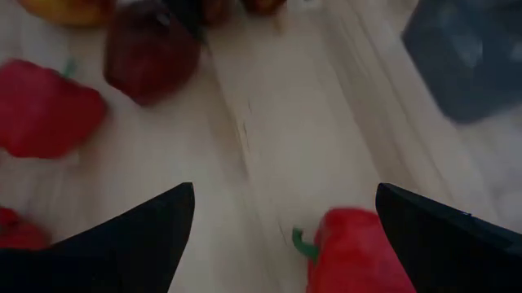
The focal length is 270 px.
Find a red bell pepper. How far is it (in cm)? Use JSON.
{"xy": [53, 109], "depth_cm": 19.6}
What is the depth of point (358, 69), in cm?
26.1
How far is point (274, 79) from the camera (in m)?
0.257
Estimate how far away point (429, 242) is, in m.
0.078
